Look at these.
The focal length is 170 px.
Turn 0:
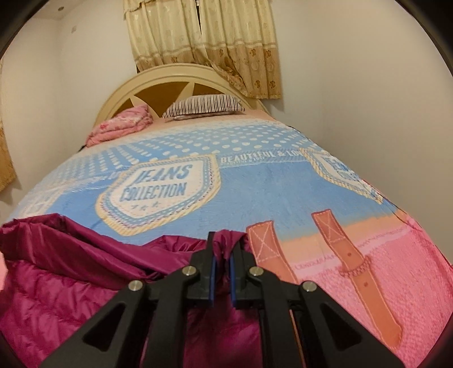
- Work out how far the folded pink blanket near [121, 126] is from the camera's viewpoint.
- It's about 108 cm away.
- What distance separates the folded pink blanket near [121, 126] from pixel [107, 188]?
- They're about 92 cm apart.
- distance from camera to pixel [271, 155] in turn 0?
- 49 cm.
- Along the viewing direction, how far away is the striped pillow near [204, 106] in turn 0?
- It's 116 cm away.
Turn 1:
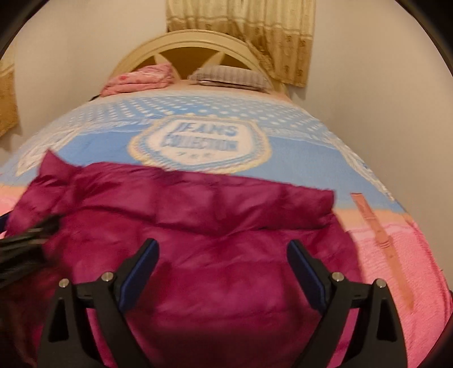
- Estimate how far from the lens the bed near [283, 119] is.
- I'd say 59 cm.
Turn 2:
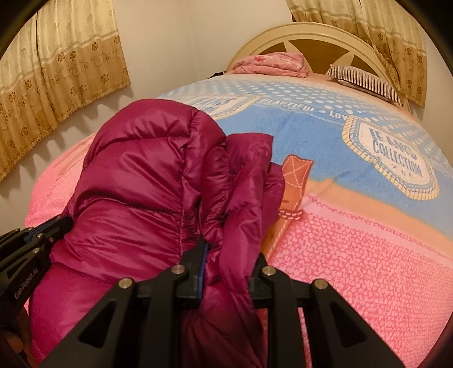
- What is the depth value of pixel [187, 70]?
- The camera is 160 cm from pixel [187, 70].
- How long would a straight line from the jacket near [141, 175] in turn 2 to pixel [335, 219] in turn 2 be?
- Just about 19 cm.
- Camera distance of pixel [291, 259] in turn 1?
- Around 9 cm.
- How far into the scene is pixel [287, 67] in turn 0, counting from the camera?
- Roughly 126 cm.
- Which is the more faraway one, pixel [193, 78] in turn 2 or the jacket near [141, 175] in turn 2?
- Pixel [193, 78] in turn 2 is more distant.
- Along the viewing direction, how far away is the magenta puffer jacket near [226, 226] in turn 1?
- Around 16 cm.
